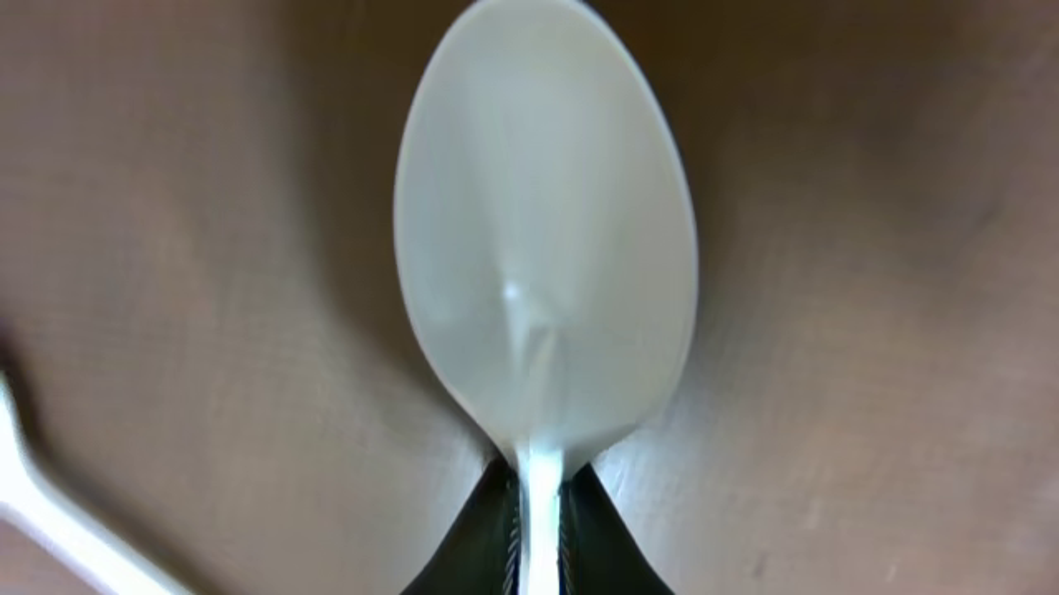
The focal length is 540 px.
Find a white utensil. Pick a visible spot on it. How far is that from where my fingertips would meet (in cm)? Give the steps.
Where the fingertips would meet: at (528, 488), depth ≈ 9.5 cm
White utensil: at (546, 223), depth ≈ 6.9 cm
Forward = object depth − fingertip depth = 6.9 − 9.5 = -2.6 cm
Right of the fingertips ≈ 0.3 cm
Down from the fingertips ≈ -4.3 cm
Distance = √(forward² + right² + down²) = √((-2.6)² + 0.3² + (-4.3)²) = 5.0 cm
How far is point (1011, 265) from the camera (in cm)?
7.7
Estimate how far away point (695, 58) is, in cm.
6.5
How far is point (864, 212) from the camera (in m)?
0.074
